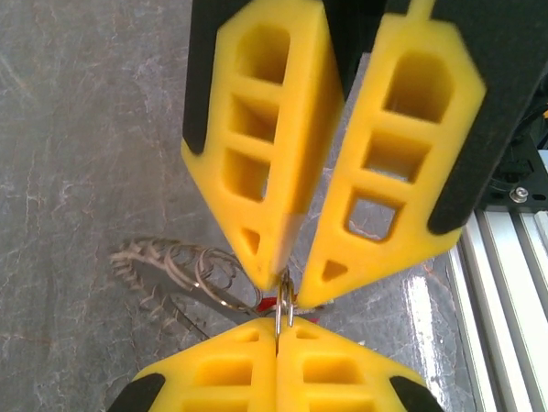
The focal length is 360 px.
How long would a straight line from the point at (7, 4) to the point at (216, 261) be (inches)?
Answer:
about 20.6 inches
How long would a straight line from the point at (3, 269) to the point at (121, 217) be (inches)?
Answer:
about 3.8 inches
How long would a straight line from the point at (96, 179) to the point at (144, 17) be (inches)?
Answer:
about 10.9 inches
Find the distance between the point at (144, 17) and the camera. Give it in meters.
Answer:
about 0.483 meters
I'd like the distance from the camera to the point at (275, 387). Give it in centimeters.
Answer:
about 6.1 centimeters
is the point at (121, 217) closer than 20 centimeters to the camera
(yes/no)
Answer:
no
